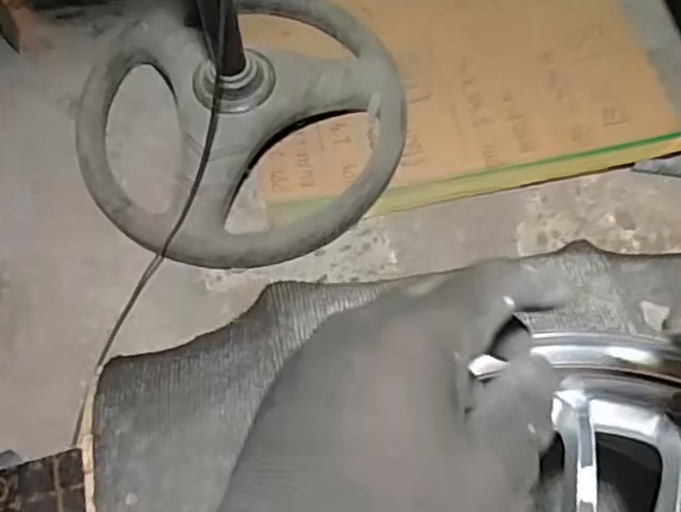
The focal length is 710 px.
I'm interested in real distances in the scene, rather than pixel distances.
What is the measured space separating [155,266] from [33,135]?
26.5 cm

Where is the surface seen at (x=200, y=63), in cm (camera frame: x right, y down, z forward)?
(-17.0, -23.4, 86.4)

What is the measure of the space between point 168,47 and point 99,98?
111 millimetres

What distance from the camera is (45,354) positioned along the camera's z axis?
0.809m

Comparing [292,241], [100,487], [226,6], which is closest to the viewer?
[100,487]

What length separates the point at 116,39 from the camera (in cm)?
99.9

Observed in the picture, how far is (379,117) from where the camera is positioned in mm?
904

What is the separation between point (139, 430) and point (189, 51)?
0.511 m

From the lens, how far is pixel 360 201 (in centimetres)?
83.4

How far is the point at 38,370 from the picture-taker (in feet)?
2.606

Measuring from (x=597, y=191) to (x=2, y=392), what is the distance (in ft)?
2.367

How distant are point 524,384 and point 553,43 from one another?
2.612 ft

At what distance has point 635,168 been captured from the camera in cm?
87.0

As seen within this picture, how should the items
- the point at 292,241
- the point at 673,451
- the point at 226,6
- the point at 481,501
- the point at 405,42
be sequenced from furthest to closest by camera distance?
1. the point at 405,42
2. the point at 292,241
3. the point at 226,6
4. the point at 673,451
5. the point at 481,501

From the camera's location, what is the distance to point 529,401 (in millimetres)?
229

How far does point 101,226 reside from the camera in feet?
2.812

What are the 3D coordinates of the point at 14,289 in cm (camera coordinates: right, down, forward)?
(-38.5, 4.0, 84.1)

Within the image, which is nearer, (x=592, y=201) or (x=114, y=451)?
(x=114, y=451)

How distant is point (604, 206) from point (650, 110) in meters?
0.157

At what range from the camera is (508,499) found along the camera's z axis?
20.3 centimetres

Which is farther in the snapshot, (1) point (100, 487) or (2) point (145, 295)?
(2) point (145, 295)

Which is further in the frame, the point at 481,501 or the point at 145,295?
the point at 145,295

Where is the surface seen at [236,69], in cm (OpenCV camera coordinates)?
(-11.6, -20.7, 78.9)
